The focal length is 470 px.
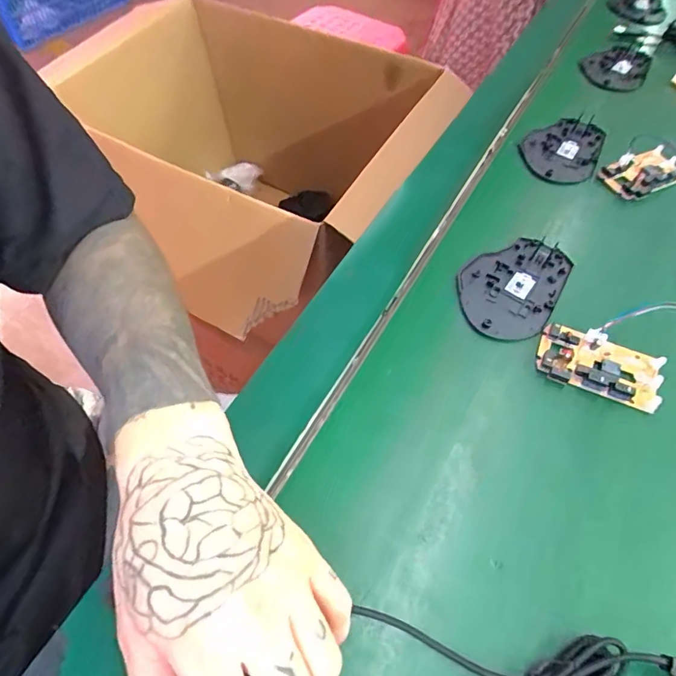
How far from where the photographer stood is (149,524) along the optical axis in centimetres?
20.1

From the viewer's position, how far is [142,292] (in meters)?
0.300

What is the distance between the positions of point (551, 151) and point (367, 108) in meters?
0.442

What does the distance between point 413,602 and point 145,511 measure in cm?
14.7

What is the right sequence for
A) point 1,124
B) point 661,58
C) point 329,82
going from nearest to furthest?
point 1,124
point 661,58
point 329,82

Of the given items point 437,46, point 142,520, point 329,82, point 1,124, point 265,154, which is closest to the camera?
point 142,520

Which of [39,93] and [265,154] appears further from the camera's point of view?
[265,154]

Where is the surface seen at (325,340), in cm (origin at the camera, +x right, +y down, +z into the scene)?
(-1.0, 0.2, 40.0)

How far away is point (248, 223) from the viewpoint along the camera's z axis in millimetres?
620

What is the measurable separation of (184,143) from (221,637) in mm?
1237

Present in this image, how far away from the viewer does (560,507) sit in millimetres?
289

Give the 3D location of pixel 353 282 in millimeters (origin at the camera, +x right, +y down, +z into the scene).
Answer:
(12, -44, 376)

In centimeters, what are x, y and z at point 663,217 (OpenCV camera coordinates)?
(30.6, -11.3, 44.7)

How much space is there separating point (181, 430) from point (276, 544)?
0.225 feet

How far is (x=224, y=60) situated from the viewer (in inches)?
38.48

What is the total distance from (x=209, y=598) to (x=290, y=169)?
3.393 ft

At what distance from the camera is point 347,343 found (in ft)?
1.305

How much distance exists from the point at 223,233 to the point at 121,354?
0.421 metres

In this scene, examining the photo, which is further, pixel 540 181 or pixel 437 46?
pixel 437 46

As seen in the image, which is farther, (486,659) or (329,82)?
(329,82)

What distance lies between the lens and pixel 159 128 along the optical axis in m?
1.201

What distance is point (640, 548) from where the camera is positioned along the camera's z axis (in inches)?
11.00

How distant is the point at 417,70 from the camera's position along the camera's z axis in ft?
2.475
